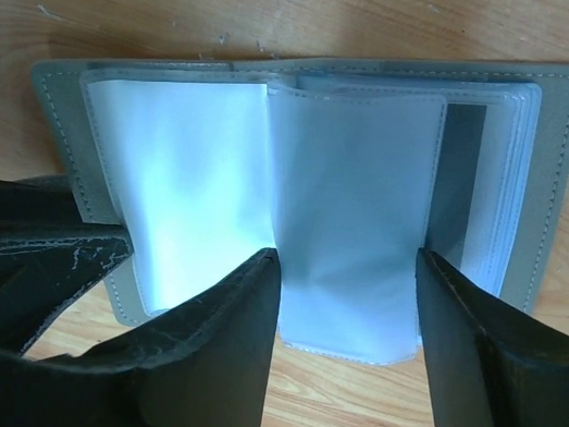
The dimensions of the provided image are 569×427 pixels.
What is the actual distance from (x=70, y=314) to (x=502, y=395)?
19.4 centimetres

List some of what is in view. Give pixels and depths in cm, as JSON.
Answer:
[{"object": "dark strip", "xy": [466, 181], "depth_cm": 12.9}]

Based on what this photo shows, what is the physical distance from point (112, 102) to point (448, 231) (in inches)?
4.18

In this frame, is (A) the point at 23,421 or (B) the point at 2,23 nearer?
(A) the point at 23,421

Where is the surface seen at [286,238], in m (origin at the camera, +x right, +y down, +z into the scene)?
(0.001, 0.008, 0.149)

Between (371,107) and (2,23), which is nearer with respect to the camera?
(371,107)

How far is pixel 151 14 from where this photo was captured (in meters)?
0.140

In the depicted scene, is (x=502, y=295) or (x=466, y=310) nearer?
(x=466, y=310)

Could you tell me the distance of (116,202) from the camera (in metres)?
0.159

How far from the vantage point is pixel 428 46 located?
127mm

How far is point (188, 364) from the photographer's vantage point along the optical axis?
0.070 metres

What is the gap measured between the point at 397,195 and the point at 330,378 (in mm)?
104

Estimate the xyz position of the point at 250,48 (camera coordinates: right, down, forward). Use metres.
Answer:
(-0.009, -0.048, 0.138)

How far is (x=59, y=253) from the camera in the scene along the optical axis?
5.61 inches

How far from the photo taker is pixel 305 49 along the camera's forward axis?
13.5 centimetres

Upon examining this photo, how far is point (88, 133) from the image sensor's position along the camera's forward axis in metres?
0.149

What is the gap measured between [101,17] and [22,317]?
0.293 feet

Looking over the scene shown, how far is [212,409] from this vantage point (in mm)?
80
